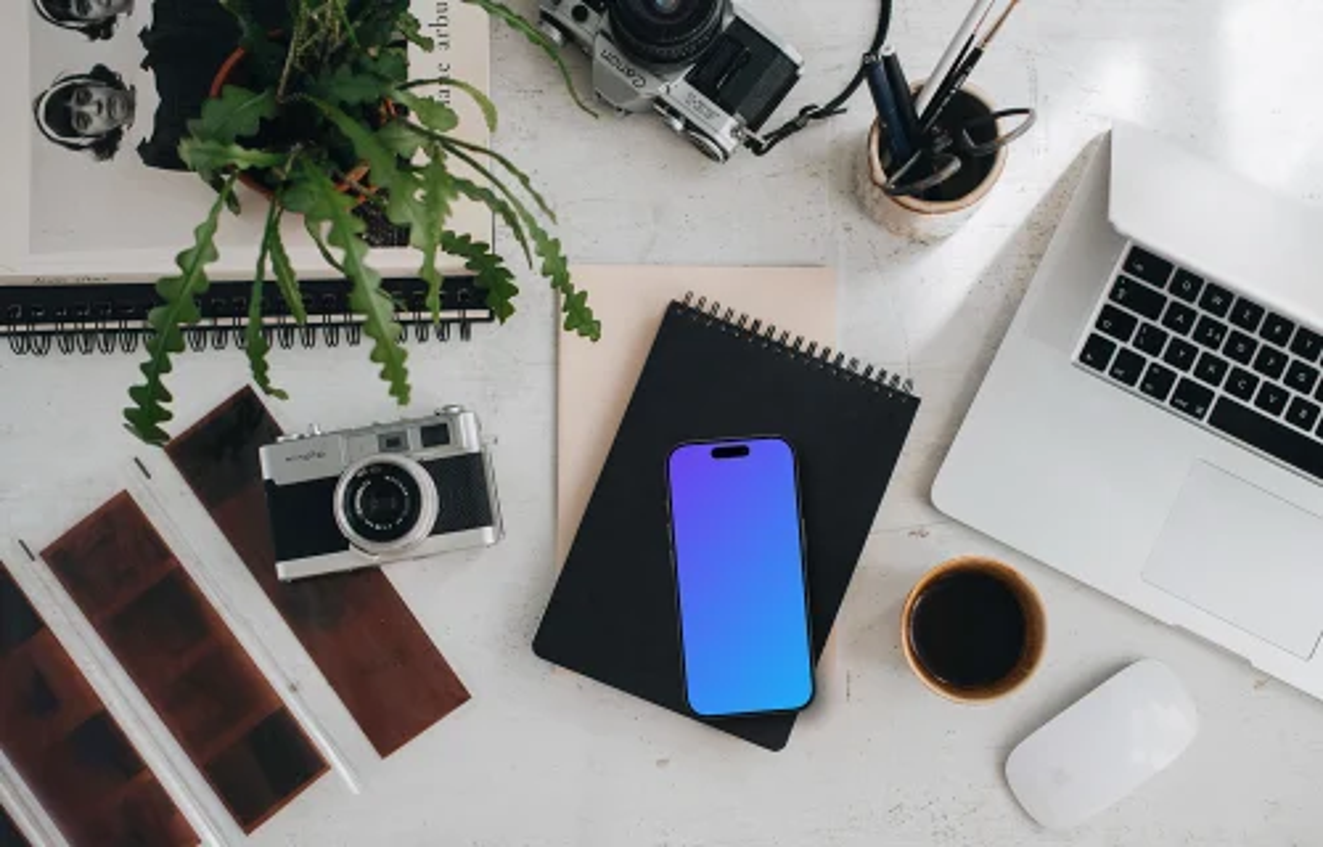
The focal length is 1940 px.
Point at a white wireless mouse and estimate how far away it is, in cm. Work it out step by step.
Location: (1104, 745)
Opposite edges: (1020, 803), (1184, 689)
Size in the image = √((1184 − 1020)² + (803 − 689)²) = 200 px
Physical size ≈ 11.0 cm
Depth = focal length × physical size ÷ size in the image = 1940 × 11.0 ÷ 200 = 106.7 cm
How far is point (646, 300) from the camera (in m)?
1.088
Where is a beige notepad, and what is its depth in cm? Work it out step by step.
Location: (631, 350)
Opposite edges: (556, 461), (832, 271)
Size in the image = √((832 − 556)² + (461 − 271)²) = 335 px
Physical size ≈ 18.8 cm
Depth = focal length × physical size ÷ size in the image = 1940 × 18.8 ÷ 335 = 108.9 cm
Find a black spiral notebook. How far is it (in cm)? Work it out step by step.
Location: (633, 493)
Opposite edges: (586, 673), (829, 350)
Size in the image = √((829 − 586)² + (673 − 350)²) = 404 px
Physical size ≈ 22.6 cm
Depth = focal length × physical size ÷ size in the image = 1940 × 22.6 ÷ 404 = 108.5 cm
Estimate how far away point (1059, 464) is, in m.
1.065
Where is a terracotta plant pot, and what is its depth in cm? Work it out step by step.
Location: (250, 178)
Opposite edges: (213, 80), (374, 189)
Size in the image = √((374 − 213)² + (189 − 80)²) = 194 px
Physical size ≈ 9.8 cm
Depth = focal length × physical size ÷ size in the image = 1940 × 9.8 ÷ 194 = 98.0 cm
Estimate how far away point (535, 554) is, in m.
1.080
